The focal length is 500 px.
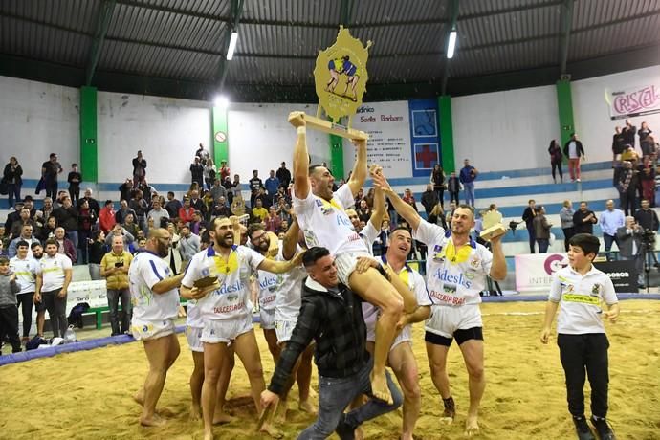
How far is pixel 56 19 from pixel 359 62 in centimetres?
1810

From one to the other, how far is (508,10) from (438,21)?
2.92 metres

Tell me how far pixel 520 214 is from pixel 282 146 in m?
11.5

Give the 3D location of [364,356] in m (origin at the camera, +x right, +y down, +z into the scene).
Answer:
(0.28, 1.09, 3.98)

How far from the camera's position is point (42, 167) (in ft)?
62.0

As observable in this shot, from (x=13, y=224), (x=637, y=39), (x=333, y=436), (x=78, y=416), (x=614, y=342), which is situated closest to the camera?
(x=333, y=436)

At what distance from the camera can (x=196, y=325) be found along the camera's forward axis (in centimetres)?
537

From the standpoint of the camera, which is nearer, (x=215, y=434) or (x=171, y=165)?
(x=215, y=434)

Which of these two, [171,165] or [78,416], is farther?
[171,165]

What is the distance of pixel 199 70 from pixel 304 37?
16.8 feet

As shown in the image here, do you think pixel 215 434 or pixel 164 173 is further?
pixel 164 173

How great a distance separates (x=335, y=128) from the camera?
5.04m

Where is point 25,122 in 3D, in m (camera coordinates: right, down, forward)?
(-12.17, -3.88, 19.88)

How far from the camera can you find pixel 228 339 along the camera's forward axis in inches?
194

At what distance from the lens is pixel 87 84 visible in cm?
2119

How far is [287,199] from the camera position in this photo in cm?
1848

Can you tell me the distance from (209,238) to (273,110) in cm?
1971

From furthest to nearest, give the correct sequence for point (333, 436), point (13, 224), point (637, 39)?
point (637, 39), point (13, 224), point (333, 436)

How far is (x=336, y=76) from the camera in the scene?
5551 millimetres

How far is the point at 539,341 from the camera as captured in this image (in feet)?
27.9

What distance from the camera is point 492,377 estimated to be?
643 cm

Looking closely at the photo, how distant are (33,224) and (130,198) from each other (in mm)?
4404

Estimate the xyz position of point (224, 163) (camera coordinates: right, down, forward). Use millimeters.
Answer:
(-4617, -2486, 21734)
